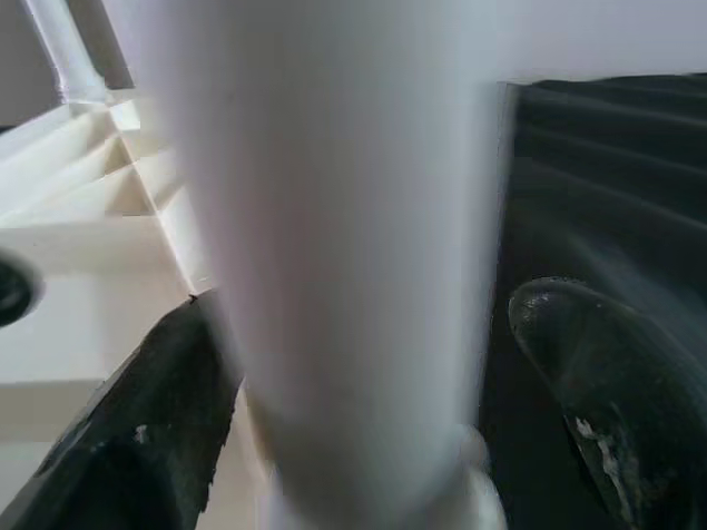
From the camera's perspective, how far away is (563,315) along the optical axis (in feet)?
0.266

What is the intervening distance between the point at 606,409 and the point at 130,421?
69 millimetres

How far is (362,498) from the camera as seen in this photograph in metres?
0.071

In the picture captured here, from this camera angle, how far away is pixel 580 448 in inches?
2.89

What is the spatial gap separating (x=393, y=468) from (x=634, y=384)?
0.038m

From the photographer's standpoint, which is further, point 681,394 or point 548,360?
point 548,360

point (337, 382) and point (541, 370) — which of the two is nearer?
point (337, 382)

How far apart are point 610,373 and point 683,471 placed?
0.62 inches

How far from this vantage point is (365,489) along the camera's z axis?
7.0cm

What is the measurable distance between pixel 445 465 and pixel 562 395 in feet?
0.081

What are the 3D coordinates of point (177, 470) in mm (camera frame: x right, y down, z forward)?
(-25, 30, 65)

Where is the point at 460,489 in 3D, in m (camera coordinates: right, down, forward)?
(0.018, 0.039, 0.078)

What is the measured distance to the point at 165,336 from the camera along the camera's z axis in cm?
7.2

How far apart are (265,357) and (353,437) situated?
18 mm

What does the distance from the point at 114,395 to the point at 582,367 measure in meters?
0.074

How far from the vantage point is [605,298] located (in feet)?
0.254

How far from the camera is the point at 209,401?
0.072 metres

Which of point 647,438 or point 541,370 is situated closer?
point 647,438

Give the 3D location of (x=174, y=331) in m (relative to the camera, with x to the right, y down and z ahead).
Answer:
(-0.029, 0.011, 0.072)

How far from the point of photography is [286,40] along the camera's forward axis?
0.169 feet

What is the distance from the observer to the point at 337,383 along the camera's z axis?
64 mm
